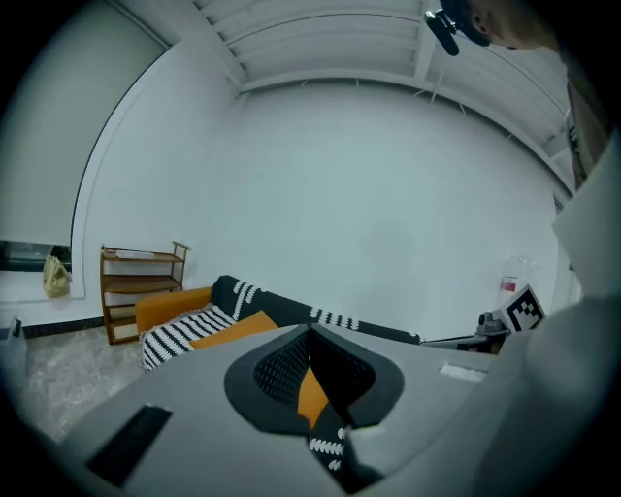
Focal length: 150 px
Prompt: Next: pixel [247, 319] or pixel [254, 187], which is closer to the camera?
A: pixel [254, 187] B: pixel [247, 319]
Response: B

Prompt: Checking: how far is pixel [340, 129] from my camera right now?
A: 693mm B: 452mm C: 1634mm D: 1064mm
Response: D

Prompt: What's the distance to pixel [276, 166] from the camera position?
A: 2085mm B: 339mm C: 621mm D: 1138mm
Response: D

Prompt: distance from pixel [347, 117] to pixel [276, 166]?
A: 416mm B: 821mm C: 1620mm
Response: B

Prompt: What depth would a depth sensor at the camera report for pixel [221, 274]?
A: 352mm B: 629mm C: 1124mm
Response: C

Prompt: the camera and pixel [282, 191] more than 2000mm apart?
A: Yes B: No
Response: B

